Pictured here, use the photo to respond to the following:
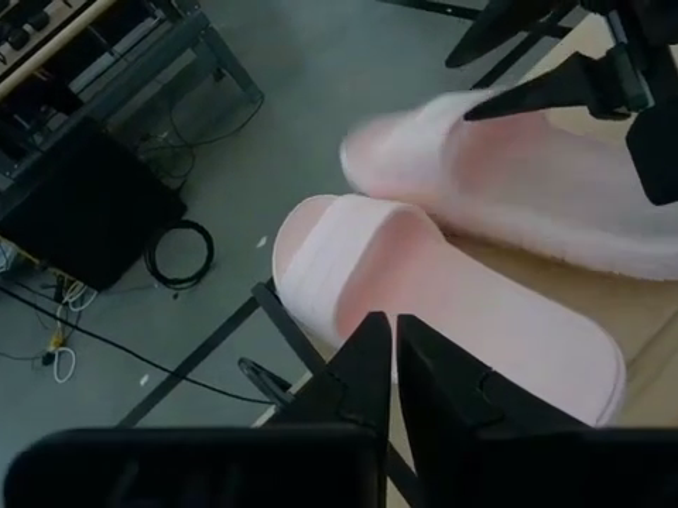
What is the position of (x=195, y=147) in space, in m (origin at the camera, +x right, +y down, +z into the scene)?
(-0.794, -0.591, 2.558)

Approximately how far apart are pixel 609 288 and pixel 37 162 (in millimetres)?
2205

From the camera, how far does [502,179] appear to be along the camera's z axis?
28.5cm

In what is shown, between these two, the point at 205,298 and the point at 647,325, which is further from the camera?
the point at 205,298

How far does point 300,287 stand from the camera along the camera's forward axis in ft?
0.968

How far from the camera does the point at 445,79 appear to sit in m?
1.946

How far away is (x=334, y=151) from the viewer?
2.018 m

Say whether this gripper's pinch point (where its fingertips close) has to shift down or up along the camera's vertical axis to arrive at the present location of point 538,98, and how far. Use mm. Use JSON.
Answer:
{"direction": "up", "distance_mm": 97}

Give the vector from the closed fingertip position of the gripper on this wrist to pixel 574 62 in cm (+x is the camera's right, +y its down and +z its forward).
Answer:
(9.3, -10.7, 9.4)

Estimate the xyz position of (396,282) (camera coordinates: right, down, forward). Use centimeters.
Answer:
(3.6, 1.8, 28.2)

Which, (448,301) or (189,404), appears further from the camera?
(189,404)

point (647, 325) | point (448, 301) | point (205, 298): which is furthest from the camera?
point (205, 298)

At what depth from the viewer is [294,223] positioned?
35.7 centimetres

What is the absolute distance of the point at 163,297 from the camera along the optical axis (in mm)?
1992

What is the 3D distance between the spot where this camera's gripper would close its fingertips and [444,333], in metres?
0.164

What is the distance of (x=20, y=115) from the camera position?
6.773ft

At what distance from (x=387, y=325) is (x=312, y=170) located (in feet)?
6.413

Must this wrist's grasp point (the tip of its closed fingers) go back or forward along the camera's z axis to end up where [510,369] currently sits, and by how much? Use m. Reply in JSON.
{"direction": "forward", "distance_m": 0.127}

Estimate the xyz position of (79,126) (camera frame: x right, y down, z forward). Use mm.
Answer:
(-1106, -545, 1972)

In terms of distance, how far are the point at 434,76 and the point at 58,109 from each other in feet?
5.953

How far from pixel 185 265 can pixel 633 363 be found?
186.4cm

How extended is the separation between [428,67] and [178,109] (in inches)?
61.05

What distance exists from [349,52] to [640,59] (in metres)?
2.414

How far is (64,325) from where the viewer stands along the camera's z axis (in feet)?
7.116

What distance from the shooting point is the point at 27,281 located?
251.3 centimetres

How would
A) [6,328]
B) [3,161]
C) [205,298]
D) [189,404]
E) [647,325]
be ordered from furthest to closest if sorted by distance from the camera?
1. [6,328]
2. [3,161]
3. [205,298]
4. [189,404]
5. [647,325]
